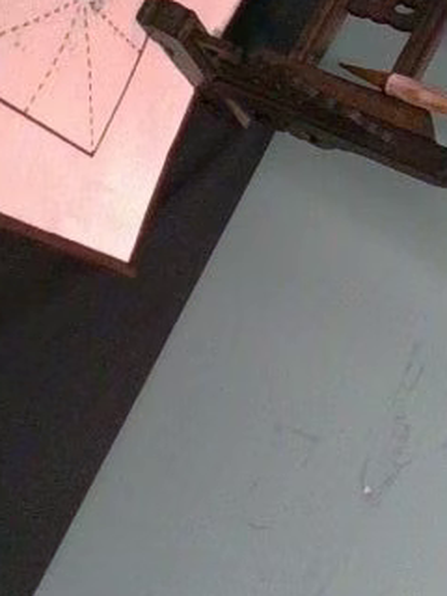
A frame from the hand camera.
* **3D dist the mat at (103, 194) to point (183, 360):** 162 millimeters
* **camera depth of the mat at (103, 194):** 335 millimeters
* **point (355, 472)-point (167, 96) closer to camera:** Point (167, 96)
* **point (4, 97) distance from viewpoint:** 264 millimeters
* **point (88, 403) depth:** 423 millimeters
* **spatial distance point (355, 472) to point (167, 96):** 234 millimeters
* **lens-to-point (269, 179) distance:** 464 millimeters
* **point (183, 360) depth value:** 469 millimeters
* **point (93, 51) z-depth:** 292 millimeters
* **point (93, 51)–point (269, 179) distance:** 192 millimeters
